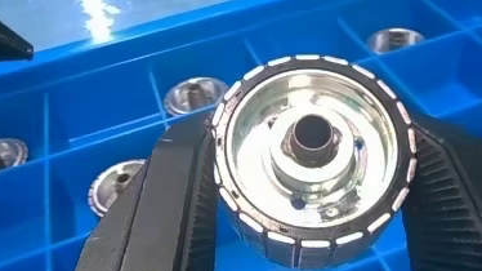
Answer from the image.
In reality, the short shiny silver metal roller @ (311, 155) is 1.3 inches wide.
